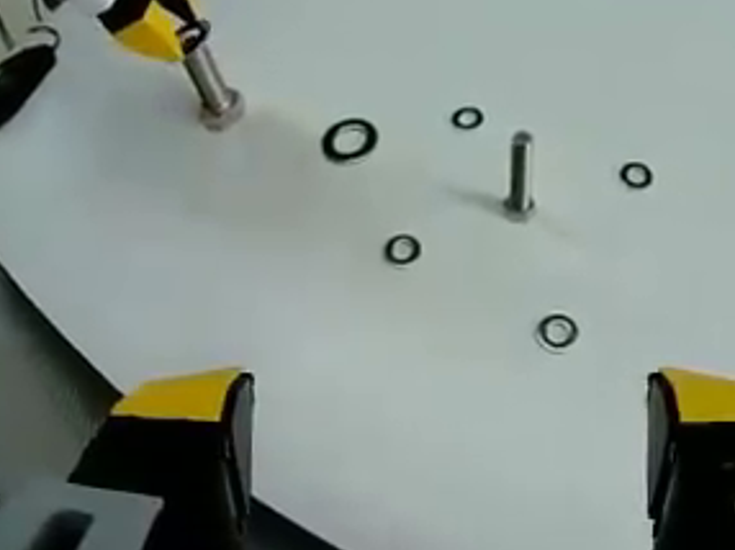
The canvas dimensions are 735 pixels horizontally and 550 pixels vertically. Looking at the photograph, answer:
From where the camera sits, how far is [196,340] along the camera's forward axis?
0.289 m

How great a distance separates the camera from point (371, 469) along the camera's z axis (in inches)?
9.48

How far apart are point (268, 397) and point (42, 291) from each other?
0.188 m

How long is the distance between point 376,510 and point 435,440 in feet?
0.139

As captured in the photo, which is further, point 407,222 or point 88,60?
point 88,60

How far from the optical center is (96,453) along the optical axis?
0.085 metres

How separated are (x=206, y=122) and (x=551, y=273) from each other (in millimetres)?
256

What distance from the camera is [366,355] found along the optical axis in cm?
26.7

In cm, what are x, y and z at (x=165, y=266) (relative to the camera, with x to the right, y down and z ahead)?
(-12.3, -0.1, 31.7)

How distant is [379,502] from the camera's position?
0.233 metres

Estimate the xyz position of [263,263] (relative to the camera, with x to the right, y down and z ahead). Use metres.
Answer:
(-0.059, -0.005, 0.305)

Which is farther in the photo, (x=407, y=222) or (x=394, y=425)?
(x=407, y=222)

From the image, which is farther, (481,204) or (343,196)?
(343,196)

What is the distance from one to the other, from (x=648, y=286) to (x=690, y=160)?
90 millimetres

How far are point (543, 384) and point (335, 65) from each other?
0.265 m

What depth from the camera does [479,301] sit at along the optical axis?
0.878 ft

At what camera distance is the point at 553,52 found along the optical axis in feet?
1.111

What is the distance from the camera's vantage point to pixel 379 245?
0.296 m

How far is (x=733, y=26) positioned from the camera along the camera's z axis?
31.6cm

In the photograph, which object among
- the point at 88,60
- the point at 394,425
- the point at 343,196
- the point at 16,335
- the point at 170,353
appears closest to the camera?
the point at 394,425

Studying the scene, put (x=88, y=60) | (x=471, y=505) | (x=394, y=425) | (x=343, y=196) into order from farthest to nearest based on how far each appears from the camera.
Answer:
(x=88, y=60), (x=343, y=196), (x=394, y=425), (x=471, y=505)

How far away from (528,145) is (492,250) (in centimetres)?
6.4

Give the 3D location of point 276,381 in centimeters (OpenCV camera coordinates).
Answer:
(-4.6, 5.5, 27.0)
